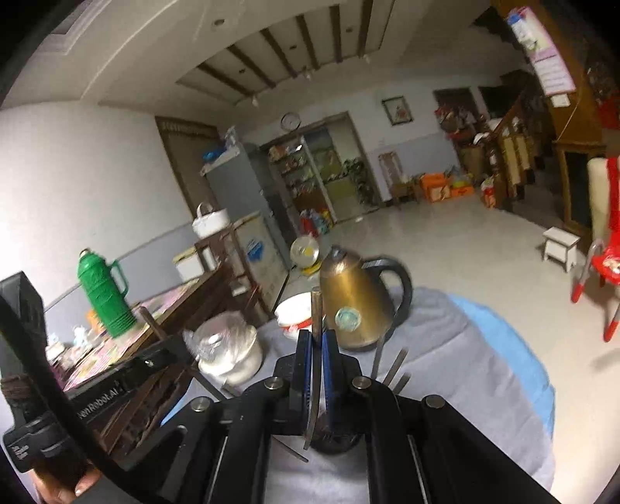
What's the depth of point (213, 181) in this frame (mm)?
2729

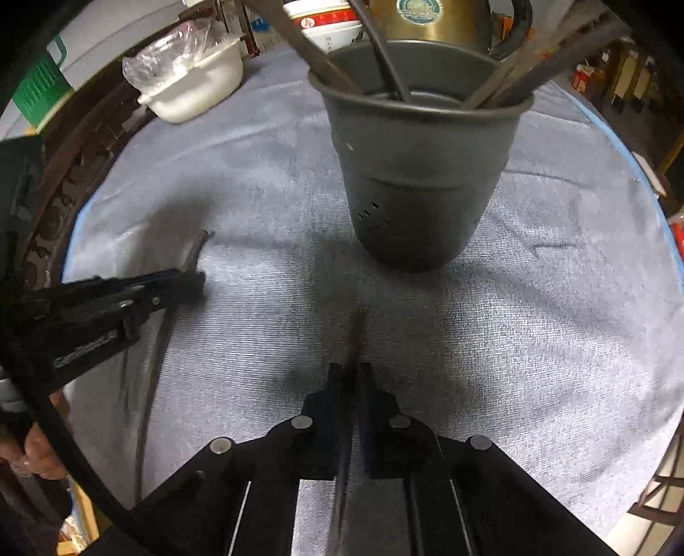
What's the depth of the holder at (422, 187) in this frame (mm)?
81

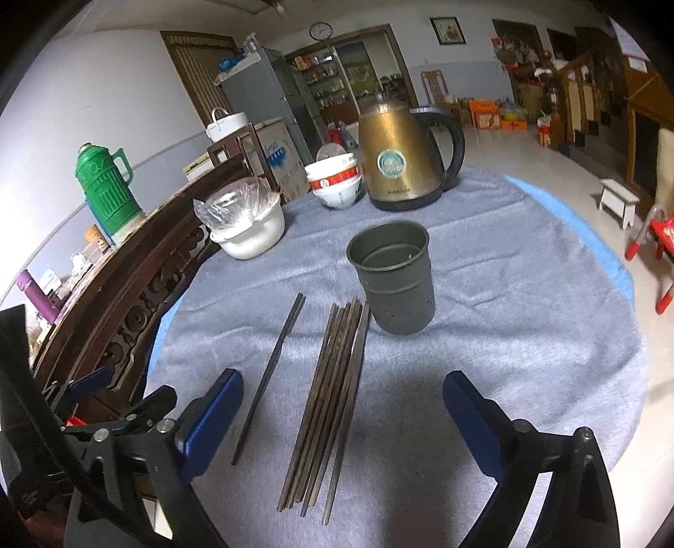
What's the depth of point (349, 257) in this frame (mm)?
240

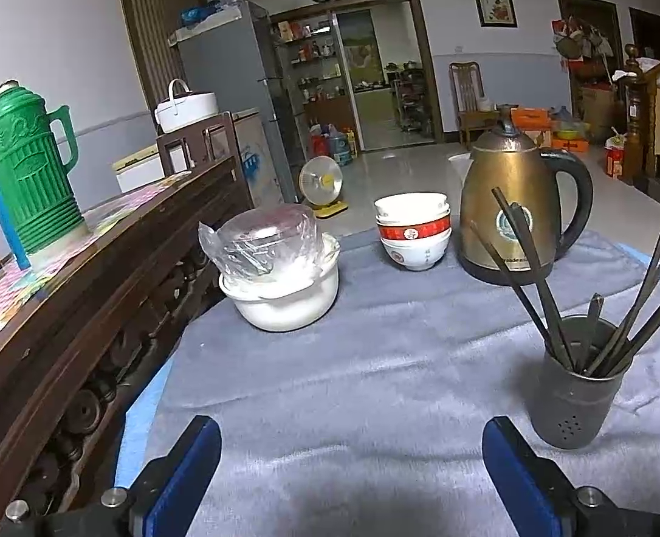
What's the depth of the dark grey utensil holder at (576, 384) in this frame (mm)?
223

